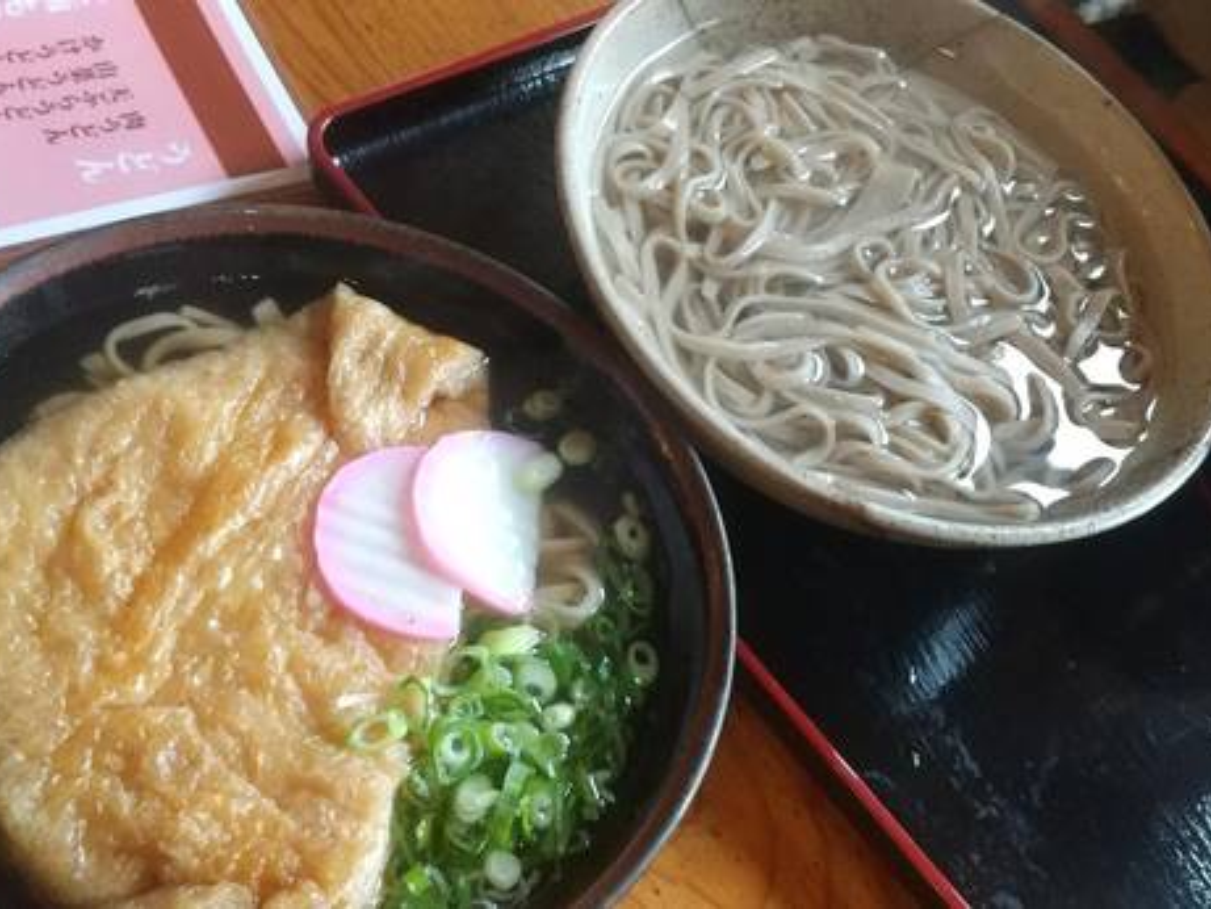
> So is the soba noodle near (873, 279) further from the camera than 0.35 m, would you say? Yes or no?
yes
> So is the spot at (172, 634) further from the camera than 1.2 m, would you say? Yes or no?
no
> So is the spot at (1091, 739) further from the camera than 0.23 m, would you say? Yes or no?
yes
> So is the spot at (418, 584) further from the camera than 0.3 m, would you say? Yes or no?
yes
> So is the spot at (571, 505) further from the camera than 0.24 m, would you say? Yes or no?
yes
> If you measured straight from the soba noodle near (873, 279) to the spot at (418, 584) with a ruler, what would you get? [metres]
The actual distance between the soba noodle near (873, 279) and the spot at (418, 584) is close to 0.200 m.
